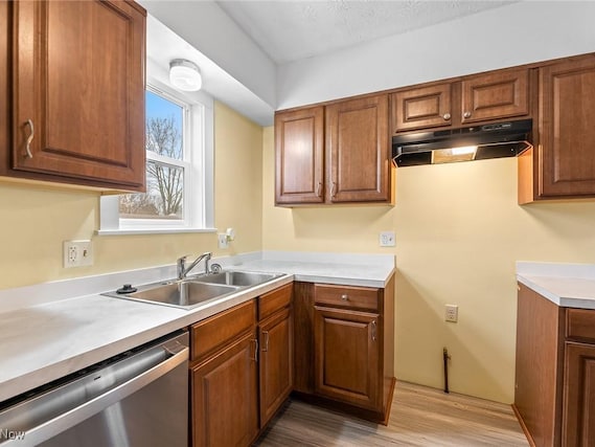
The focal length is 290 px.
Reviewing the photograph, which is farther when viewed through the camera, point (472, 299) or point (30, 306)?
point (472, 299)

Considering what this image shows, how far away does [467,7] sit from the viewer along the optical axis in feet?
5.83

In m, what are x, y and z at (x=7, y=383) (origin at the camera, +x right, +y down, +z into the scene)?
(-0.62, 0.34, 0.63)

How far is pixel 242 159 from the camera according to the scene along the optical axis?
8.22ft

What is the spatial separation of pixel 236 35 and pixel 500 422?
2994 mm

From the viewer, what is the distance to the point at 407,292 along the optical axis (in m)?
2.24

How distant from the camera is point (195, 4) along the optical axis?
1.59 meters

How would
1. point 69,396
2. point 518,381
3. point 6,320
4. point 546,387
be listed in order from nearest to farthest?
point 69,396, point 6,320, point 546,387, point 518,381

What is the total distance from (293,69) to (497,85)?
144 centimetres

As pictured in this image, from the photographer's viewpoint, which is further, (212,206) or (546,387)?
(212,206)

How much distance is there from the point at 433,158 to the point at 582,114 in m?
0.77

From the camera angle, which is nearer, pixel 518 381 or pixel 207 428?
pixel 207 428

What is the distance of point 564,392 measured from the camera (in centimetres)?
134

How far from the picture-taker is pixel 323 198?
2201 millimetres

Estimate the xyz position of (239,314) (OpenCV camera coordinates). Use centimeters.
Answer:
(-28, 44, 141)

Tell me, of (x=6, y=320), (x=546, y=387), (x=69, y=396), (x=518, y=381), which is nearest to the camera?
(x=69, y=396)

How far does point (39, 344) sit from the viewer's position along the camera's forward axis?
32.3 inches

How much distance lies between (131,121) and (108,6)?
44 cm

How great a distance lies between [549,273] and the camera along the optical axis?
1.85 meters

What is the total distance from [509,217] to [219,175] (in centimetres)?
209

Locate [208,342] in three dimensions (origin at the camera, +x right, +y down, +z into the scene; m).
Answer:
(-0.37, 0.49, 1.20)

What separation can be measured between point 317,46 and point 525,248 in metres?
2.04

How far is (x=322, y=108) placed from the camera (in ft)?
7.24
